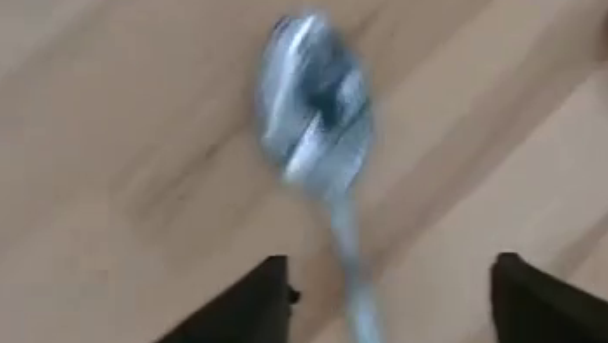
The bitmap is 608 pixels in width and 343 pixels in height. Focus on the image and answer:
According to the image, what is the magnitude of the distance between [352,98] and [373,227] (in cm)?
4.5

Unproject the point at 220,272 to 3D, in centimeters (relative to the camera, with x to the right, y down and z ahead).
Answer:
(-2.8, 3.4, 19.2)

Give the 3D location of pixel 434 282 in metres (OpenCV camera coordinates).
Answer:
(0.046, 0.039, 0.194)

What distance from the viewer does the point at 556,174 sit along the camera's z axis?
0.20m

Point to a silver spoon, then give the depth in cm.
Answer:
[317,112], 19.3 cm

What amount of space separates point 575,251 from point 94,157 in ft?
0.57

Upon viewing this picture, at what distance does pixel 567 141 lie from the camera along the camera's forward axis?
0.20 m

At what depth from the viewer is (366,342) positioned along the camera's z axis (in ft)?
0.63

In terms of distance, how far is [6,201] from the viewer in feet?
0.63

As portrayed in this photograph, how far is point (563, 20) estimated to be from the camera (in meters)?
0.21

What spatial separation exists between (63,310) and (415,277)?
119 millimetres

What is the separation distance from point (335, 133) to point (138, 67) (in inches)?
2.84

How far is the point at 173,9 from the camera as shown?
20.1 centimetres

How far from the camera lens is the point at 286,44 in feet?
0.63

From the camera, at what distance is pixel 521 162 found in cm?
20.0
